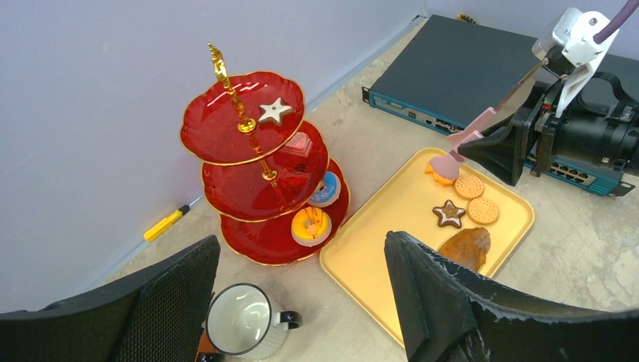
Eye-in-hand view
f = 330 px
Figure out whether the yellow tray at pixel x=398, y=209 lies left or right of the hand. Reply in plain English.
Pretty sure it's right.
